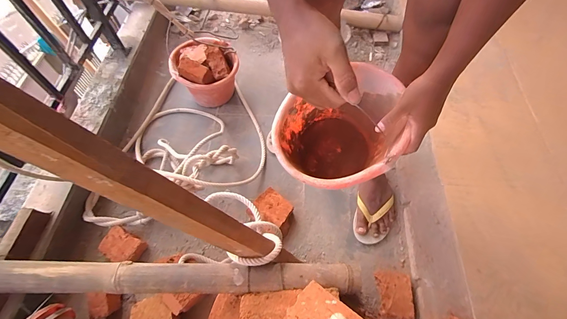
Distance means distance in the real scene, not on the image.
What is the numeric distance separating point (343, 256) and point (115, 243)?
2.020ft

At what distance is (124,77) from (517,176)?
1315 millimetres

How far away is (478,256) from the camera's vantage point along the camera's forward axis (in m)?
0.74

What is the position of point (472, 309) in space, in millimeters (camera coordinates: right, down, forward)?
(426, 338, 654)

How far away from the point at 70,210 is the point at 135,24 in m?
0.77

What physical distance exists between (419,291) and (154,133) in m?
0.94

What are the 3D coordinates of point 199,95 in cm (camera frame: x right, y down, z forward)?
(-30.5, -23.1, 105.2)

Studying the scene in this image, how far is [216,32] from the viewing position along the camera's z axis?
4.303ft

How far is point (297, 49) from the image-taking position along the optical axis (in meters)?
0.32

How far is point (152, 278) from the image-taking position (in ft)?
1.94

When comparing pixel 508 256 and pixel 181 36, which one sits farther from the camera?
pixel 181 36

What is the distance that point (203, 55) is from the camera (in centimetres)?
99.5

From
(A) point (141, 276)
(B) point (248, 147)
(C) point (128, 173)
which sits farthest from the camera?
(B) point (248, 147)

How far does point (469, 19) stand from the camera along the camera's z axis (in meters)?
0.40

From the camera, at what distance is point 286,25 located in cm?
32.4

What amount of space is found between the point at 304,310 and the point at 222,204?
44.7 centimetres

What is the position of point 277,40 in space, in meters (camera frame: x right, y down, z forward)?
(-0.027, -0.517, 1.253)

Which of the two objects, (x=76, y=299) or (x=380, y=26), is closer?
(x=76, y=299)

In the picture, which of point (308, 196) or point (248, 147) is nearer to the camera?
point (308, 196)

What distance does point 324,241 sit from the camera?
0.82 meters

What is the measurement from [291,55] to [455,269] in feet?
2.25

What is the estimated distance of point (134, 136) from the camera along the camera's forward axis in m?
1.00

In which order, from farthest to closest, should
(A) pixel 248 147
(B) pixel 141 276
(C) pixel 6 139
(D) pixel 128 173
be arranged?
(A) pixel 248 147
(B) pixel 141 276
(D) pixel 128 173
(C) pixel 6 139
